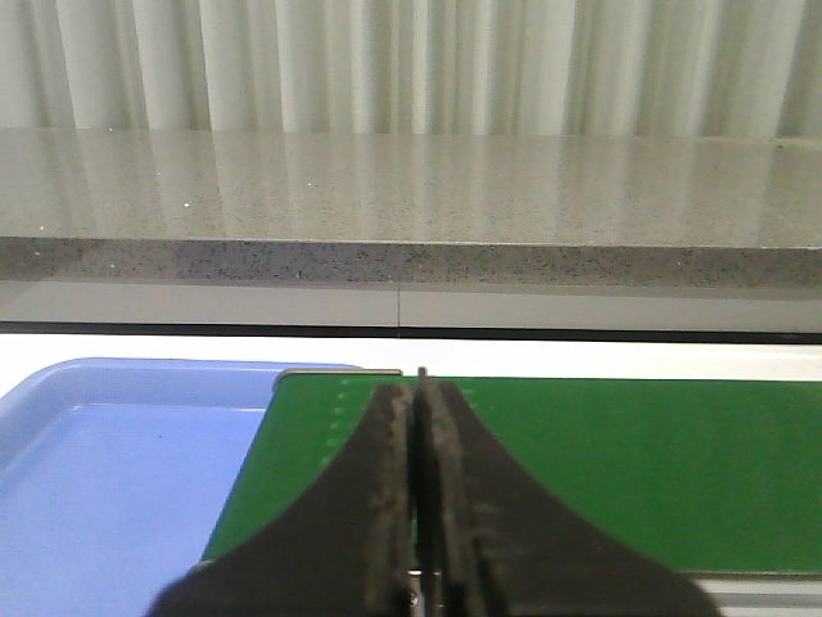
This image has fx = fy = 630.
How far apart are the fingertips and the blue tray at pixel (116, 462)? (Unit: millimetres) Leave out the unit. 364
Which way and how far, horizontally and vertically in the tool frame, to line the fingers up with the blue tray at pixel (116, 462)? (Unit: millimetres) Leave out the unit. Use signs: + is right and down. (-188, 182)
